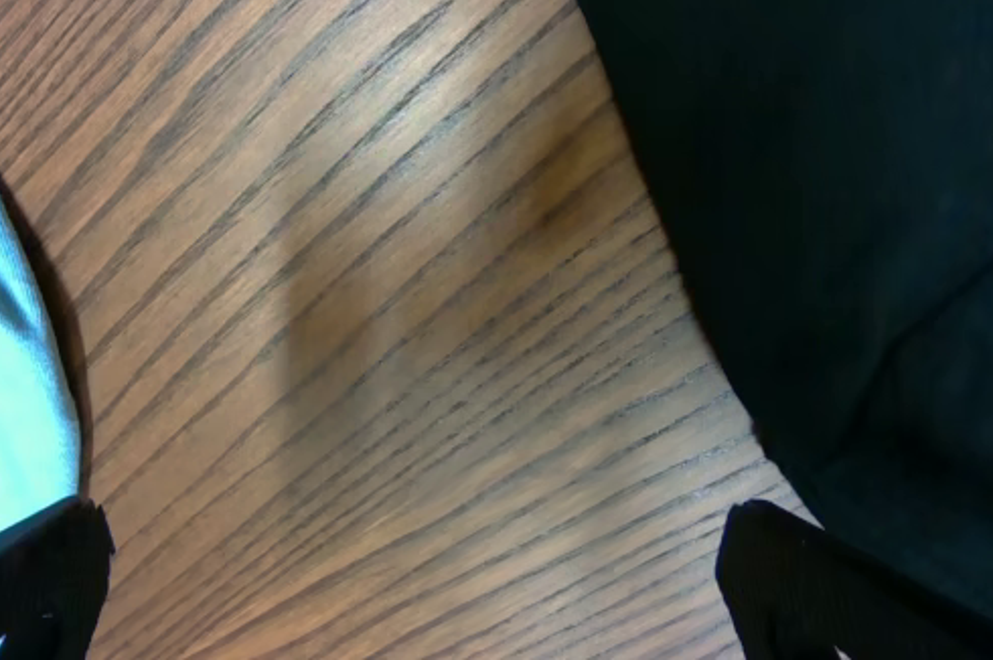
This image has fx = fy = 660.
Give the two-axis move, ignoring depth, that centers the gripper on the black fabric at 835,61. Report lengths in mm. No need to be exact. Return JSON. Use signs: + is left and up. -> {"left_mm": -82, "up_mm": 59}
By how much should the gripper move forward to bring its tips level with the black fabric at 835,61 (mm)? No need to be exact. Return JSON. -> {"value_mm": 64}
